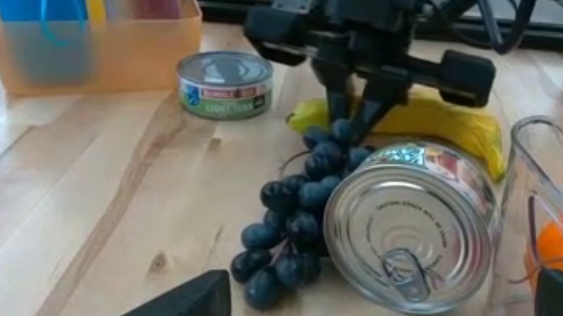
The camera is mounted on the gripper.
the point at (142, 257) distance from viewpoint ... 12.0 in
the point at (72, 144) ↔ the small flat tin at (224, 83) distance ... 5.1 in
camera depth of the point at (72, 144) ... 16.5 in
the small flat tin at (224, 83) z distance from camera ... 18.1 in
